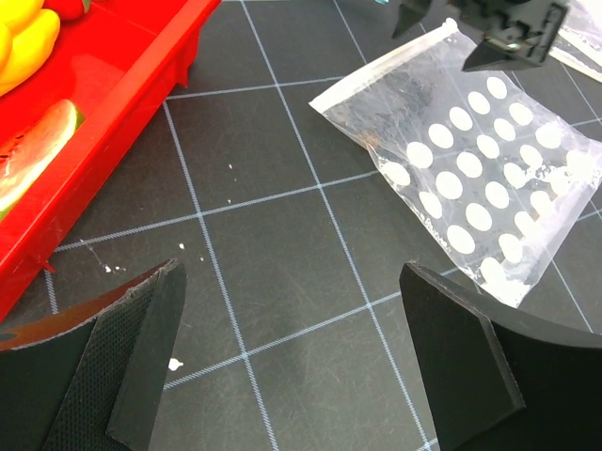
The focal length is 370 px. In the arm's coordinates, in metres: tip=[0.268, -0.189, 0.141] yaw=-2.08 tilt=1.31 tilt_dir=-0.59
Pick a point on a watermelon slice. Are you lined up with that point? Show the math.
Watermelon slice: at (25, 154)
Spot straight below the gripper: (246, 325)
Offset right in the picture: about -0.146 m
Offset up in the picture: about 0.089 m
Picture right, in the arm's axes = (cos(yaw), sin(yaw)) = (cos(-2.08), sin(-2.08)) = (-0.487, -0.873)
Picture up, in the arm's axes = (-sin(yaw), cos(yaw)) = (0.873, -0.487)
Move = offset right * picture right + offset up * picture up = -0.146 * (-0.487, -0.873) + 0.089 * (0.873, -0.487) = (0.149, 0.084) m
Goal = tip + move = (0.268, -0.189) + (0.149, 0.084) = (0.417, -0.105) m
Distance to move = sqrt(0.149^2 + 0.084^2) = 0.171 m
Lined up (within 0.02 m)? 0.171 >= 0.02, so no
